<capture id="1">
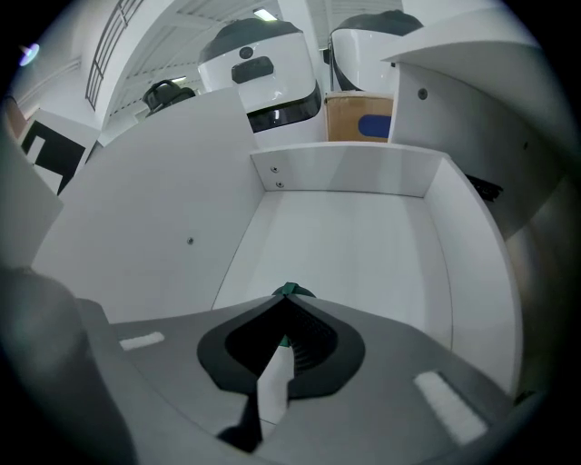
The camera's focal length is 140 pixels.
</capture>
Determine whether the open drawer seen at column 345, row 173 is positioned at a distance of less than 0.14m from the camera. no
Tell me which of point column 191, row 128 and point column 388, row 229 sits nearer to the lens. point column 191, row 128
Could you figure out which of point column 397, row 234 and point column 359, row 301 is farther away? point column 397, row 234
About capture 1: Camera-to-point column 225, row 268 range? 0.172m
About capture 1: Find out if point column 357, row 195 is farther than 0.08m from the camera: yes
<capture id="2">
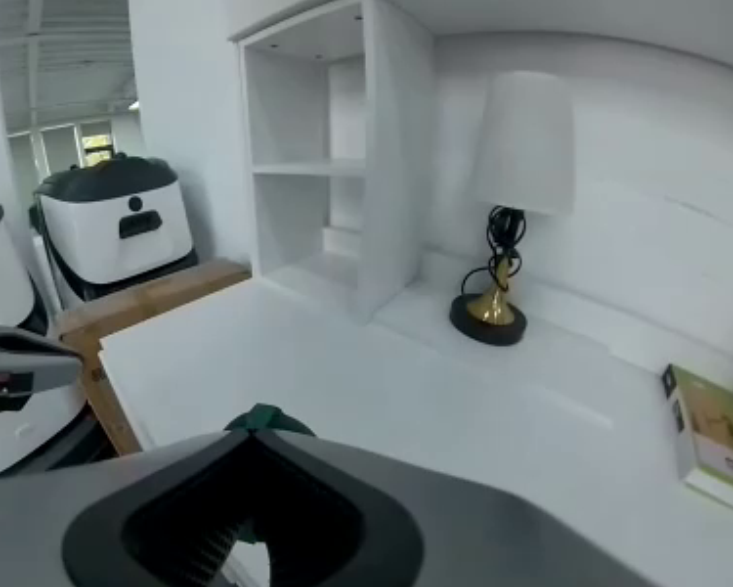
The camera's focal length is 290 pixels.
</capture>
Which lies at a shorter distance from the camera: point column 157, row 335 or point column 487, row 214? point column 157, row 335
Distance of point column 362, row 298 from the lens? 0.494m
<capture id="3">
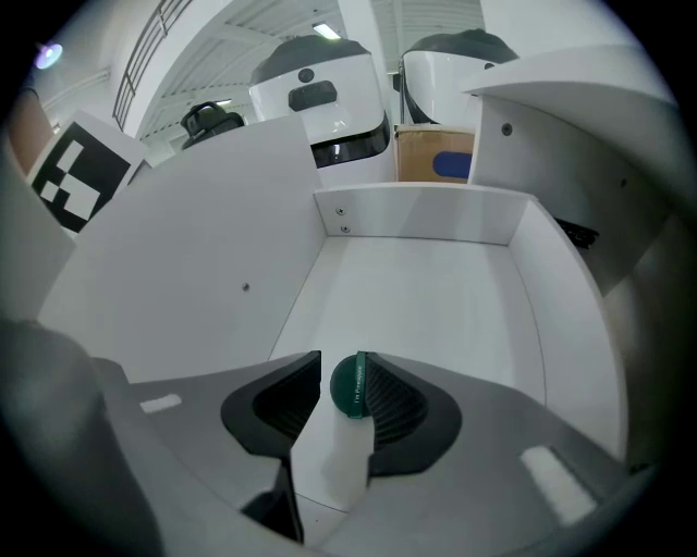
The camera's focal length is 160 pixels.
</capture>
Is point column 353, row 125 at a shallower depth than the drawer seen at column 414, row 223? no
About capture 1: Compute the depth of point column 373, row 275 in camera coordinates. 0.135m
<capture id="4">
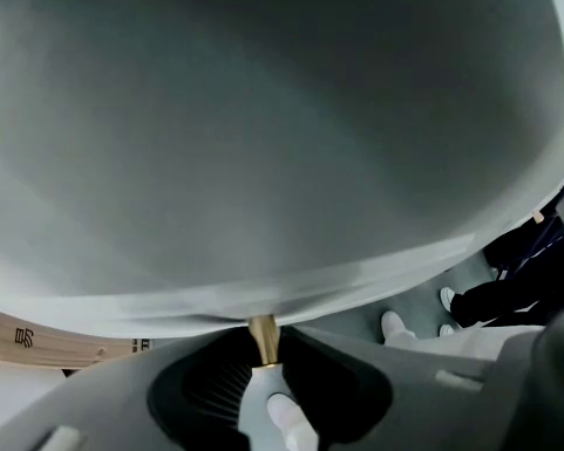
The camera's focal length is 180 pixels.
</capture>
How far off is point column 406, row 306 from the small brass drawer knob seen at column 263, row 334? 0.954m
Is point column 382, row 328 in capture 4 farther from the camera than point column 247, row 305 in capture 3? yes
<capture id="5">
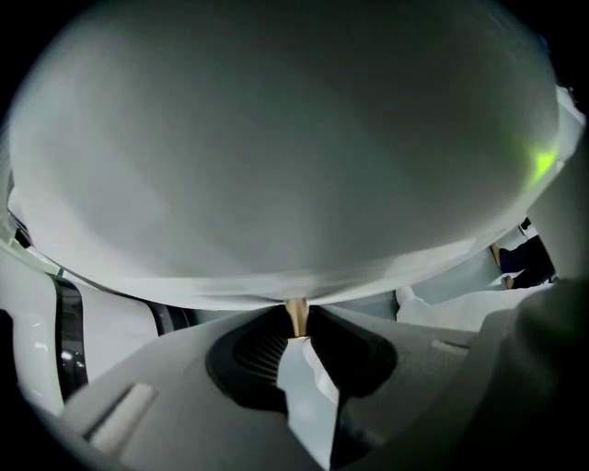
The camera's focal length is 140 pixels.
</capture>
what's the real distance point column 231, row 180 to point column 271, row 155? 0.017m
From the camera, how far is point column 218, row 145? 0.039m
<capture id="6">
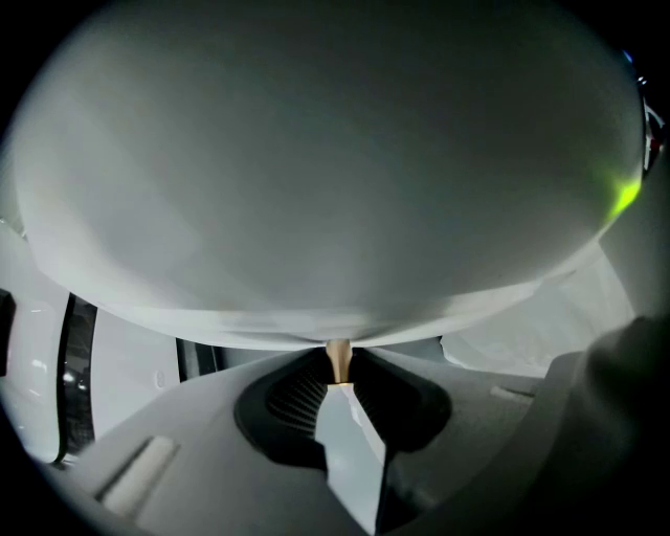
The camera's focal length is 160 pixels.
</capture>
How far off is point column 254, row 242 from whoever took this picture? 0.050m
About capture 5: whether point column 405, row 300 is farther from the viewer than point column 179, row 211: yes
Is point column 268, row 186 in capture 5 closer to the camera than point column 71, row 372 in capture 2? yes
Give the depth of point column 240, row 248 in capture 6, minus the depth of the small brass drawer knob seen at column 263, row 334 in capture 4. -0.037m
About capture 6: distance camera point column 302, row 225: 0.048m
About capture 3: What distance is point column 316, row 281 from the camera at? 0.219m
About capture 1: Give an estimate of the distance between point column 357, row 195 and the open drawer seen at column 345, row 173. 0.043m
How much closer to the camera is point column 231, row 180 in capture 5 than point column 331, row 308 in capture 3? 0.145m
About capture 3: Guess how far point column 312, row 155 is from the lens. 0.199m
